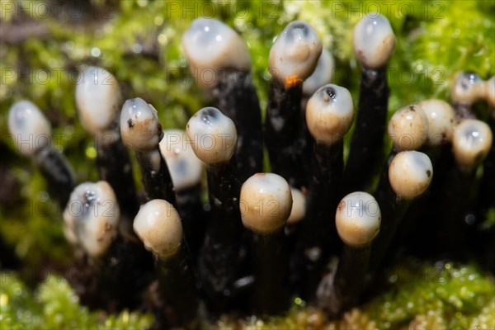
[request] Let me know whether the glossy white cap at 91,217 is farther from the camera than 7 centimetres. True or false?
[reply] false
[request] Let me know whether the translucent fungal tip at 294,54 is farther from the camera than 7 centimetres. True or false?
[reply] false
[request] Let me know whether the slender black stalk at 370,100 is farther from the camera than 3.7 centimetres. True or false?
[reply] true
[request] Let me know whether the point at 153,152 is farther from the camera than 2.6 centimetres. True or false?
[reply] true
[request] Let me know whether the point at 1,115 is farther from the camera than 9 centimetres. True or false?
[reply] false
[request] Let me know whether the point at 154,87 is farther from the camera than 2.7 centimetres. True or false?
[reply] true
